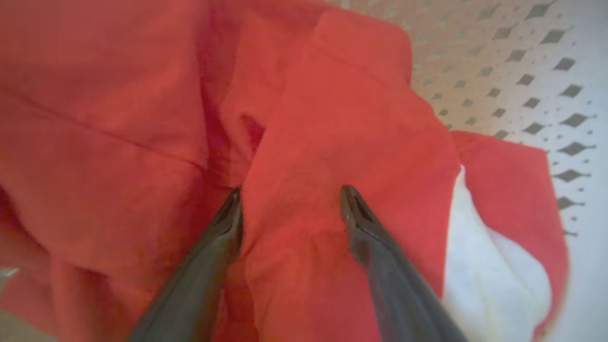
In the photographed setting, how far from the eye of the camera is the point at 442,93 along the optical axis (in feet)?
0.749

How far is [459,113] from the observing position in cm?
23.1

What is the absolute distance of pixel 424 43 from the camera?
0.760 feet
